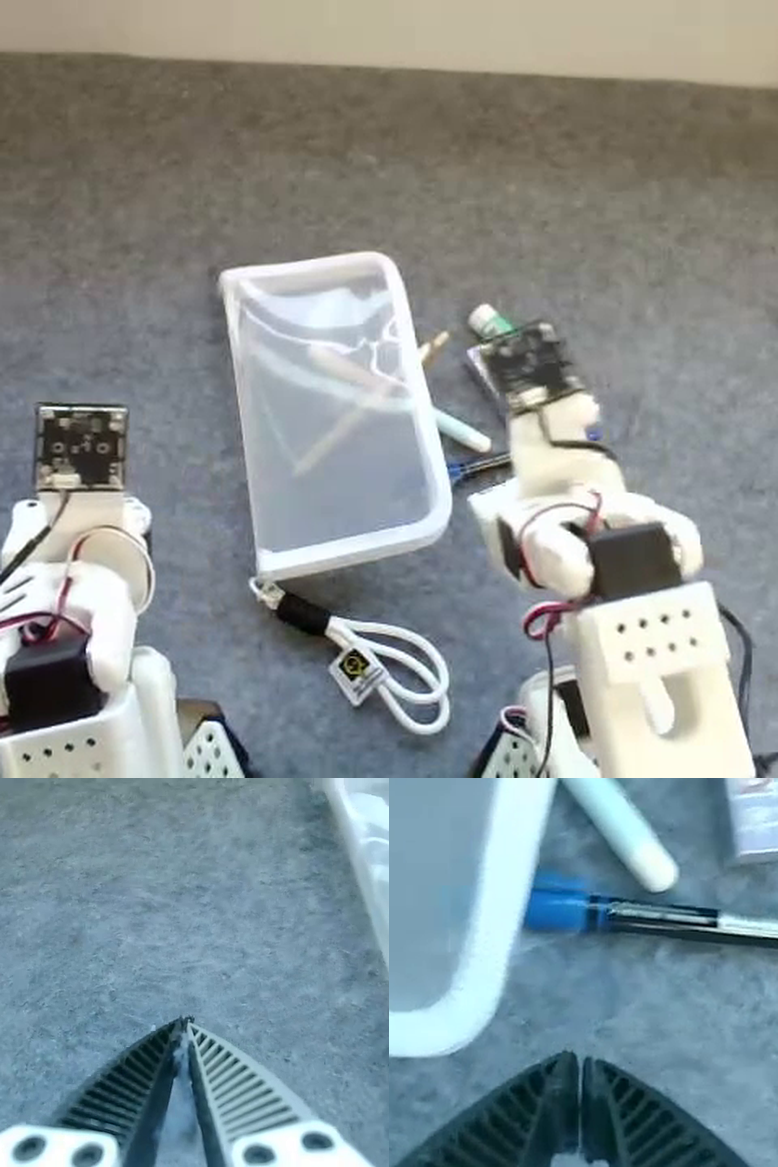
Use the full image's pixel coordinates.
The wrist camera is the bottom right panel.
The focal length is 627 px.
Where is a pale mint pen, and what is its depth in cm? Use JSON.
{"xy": [614, 828], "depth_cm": 19.0}
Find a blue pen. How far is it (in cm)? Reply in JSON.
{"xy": [718, 921], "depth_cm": 19.2}
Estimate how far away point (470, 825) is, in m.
0.19
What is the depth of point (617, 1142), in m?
0.10
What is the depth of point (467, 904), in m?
0.19
